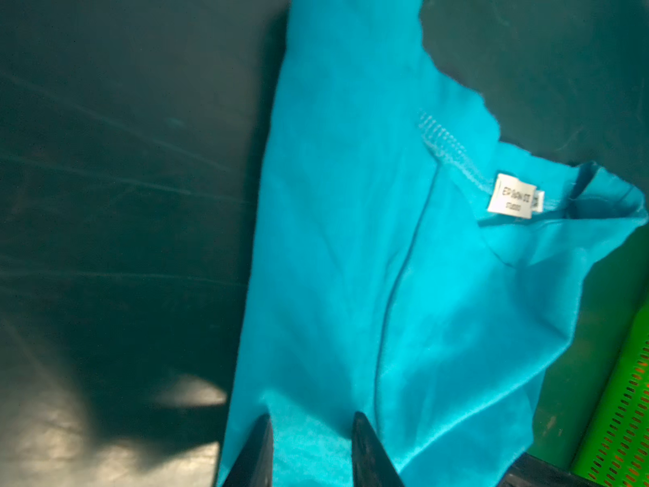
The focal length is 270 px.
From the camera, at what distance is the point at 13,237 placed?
0.182 feet

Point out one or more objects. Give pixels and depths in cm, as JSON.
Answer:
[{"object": "white neck label", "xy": [511, 198], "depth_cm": 12.7}]

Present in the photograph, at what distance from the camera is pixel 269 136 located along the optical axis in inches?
2.96

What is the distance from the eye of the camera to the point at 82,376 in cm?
6.6

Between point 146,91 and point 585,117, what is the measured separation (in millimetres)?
215

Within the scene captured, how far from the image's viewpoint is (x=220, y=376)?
0.09m

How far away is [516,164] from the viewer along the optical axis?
0.13 meters

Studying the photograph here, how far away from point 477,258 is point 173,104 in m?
0.12

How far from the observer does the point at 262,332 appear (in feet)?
0.27

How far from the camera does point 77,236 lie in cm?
6.1

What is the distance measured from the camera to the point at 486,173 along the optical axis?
0.12 m

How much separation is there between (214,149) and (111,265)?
0.122 ft

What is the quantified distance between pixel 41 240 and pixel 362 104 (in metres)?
0.09

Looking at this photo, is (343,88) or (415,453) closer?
(343,88)

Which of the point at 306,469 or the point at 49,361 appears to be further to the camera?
the point at 306,469

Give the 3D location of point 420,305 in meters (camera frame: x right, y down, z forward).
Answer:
(0.037, 0.023, 0.108)

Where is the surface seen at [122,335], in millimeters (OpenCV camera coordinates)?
(-54, 23, 69)
